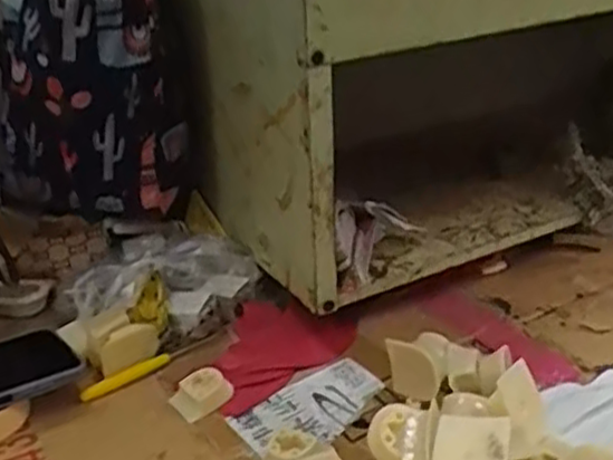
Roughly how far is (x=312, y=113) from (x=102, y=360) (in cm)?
25.7

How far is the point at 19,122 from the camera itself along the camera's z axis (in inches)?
26.22

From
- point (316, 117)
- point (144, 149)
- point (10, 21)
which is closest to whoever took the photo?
point (316, 117)

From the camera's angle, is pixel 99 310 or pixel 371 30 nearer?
pixel 371 30

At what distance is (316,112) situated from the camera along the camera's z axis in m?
0.574

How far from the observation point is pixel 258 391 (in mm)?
620

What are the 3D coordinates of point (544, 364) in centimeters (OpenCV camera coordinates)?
(19.0, 10.7, 62.5)

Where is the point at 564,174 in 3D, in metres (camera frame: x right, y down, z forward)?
(0.260, -0.056, 0.790)

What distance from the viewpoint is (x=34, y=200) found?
0.729 metres

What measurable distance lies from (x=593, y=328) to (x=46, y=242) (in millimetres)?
504

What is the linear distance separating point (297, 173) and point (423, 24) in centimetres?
15.2

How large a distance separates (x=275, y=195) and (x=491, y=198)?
256mm

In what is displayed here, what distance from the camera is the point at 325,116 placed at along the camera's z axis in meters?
0.580

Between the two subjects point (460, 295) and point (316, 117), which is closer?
point (316, 117)

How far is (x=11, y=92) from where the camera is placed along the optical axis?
67.8 cm

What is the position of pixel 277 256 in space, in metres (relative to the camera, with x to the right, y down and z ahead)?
(-0.026, 0.023, 0.693)

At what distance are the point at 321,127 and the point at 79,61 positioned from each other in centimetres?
20.4

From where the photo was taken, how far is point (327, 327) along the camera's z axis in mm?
676

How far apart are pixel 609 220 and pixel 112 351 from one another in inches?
18.68

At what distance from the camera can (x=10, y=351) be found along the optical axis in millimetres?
633

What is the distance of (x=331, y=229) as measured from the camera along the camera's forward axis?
0.618 meters

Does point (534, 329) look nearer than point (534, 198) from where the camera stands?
Yes

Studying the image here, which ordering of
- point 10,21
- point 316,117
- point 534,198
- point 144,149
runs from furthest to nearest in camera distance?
point 534,198 → point 144,149 → point 10,21 → point 316,117
